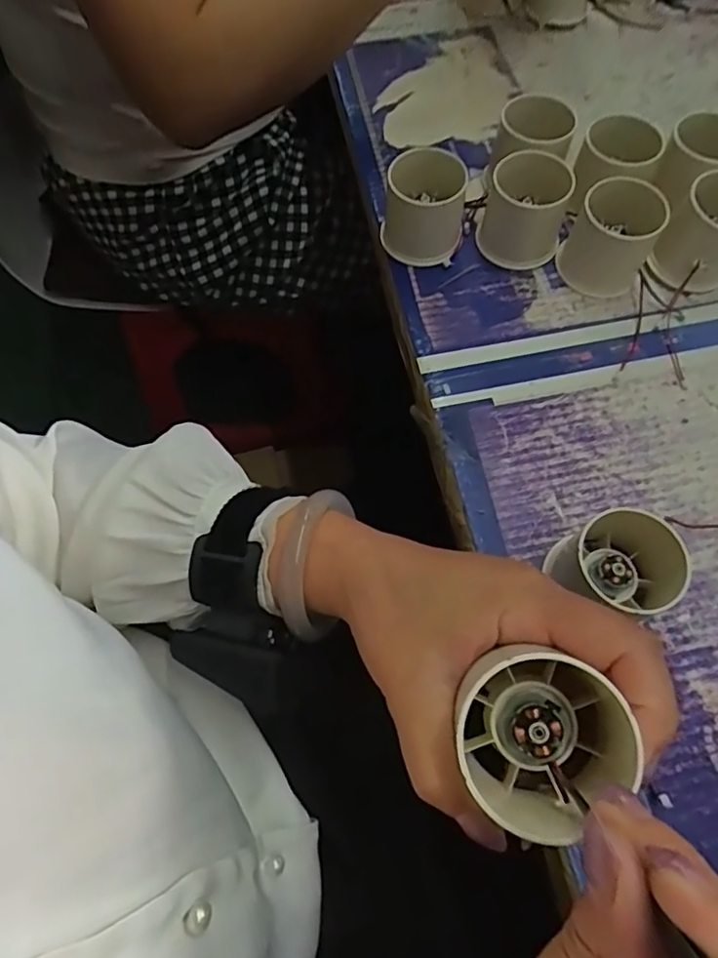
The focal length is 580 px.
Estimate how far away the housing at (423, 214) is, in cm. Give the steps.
Edge pixels: (424, 146), (423, 267)
Actual size ≈ 8.0 cm
Size in the image = √((424 - 423)² + (267 - 146)²) = 121 px
Distance = focal length × actual size / size in the image = 580 × 8.0 / 121 = 38.3 cm
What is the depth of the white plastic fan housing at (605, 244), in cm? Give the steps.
Edge pixels: (642, 179), (583, 295)
Actual size ≈ 8.4 cm
Size in the image = √((642 - 583)² + (295 - 179)²) = 130 px
Distance = focal length × actual size / size in the image = 580 × 8.4 / 130 = 37.5 cm
